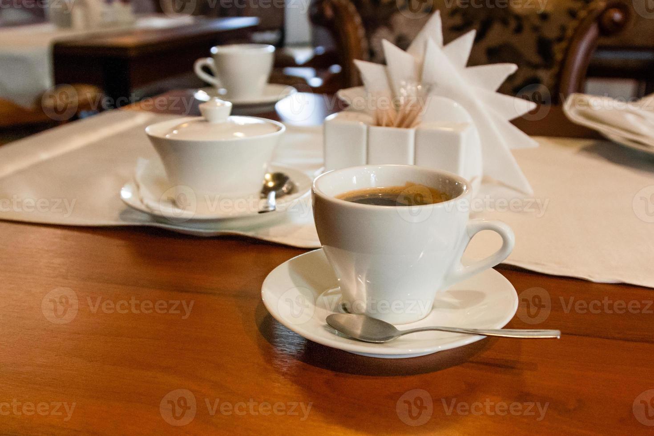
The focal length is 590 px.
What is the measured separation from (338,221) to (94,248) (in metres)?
0.31

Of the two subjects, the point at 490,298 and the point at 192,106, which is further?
the point at 192,106

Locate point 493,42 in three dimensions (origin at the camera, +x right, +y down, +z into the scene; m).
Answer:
(0.48, -0.51, 1.70)

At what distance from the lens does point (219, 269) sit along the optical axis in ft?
1.81

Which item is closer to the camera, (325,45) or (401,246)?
(401,246)

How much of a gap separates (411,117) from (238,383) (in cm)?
40

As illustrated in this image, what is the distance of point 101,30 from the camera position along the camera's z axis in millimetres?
2676

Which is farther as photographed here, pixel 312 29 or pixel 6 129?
pixel 312 29

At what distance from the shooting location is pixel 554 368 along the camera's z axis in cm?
39

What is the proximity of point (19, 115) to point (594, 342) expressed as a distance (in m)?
1.31

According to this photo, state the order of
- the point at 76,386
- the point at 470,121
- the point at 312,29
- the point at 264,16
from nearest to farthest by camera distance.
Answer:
1. the point at 76,386
2. the point at 470,121
3. the point at 264,16
4. the point at 312,29

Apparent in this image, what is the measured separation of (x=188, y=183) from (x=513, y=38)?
131 centimetres

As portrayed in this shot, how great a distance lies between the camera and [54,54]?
2.24 meters

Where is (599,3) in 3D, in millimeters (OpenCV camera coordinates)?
(661, -520, 1420)

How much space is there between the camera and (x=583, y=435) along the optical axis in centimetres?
33

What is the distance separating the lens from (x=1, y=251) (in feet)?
1.92

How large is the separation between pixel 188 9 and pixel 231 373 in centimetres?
518

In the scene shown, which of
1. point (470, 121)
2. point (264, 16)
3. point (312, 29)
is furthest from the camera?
point (312, 29)

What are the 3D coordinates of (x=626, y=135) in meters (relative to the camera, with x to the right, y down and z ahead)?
(0.42, -0.12, 0.83)

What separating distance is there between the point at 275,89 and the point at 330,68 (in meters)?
1.51

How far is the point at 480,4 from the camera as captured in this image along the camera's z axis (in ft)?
5.46

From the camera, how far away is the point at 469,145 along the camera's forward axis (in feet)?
2.27

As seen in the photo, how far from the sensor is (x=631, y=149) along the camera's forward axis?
0.92 m
